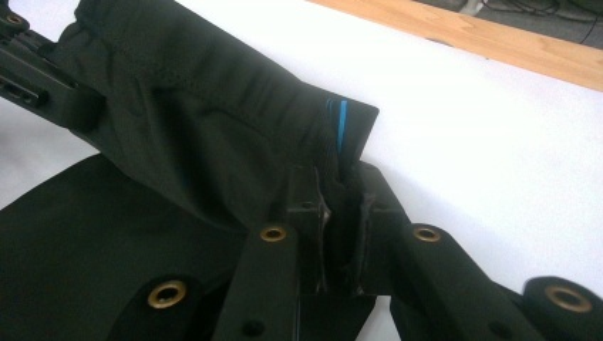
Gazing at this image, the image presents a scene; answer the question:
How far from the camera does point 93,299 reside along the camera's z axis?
0.156 meters

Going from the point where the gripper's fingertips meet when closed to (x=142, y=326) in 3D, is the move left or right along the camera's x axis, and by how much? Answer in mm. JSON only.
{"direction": "left", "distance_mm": 35}

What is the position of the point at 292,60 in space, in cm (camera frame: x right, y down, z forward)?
(-0.8, -9.7, 27.4)

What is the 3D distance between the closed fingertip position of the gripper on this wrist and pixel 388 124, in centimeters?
13.1

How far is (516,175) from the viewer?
0.638 ft

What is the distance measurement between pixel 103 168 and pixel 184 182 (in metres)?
0.085

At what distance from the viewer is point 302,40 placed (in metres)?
0.291

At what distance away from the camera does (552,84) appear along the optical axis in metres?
0.241

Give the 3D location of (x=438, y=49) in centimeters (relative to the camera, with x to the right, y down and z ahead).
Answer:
(12.3, -10.8, 27.4)

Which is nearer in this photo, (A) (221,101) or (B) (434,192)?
(A) (221,101)

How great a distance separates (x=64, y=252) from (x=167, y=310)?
16.6cm

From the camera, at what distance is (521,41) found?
0.308 meters

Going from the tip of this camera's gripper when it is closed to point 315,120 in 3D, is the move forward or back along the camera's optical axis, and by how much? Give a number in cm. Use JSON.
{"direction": "forward", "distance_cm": 4.4}

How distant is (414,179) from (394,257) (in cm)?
13.4

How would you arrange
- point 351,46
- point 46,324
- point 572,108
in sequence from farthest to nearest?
point 351,46, point 572,108, point 46,324

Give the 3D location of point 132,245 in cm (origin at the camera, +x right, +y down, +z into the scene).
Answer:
(-9.5, 4.3, 17.4)

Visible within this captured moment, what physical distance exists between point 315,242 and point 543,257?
156 millimetres

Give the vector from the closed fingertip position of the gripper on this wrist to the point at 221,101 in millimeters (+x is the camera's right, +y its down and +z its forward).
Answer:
(-51, -43, 52)

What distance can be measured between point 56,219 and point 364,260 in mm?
197

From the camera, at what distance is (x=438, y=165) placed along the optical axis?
202mm

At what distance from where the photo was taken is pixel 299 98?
165 millimetres

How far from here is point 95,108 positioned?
0.156m

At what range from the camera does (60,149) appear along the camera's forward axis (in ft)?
0.743

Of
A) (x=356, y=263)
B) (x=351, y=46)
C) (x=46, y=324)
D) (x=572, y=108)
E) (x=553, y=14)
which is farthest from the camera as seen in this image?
(x=553, y=14)

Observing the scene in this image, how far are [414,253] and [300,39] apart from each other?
27.0cm

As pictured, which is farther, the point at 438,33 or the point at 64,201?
the point at 438,33
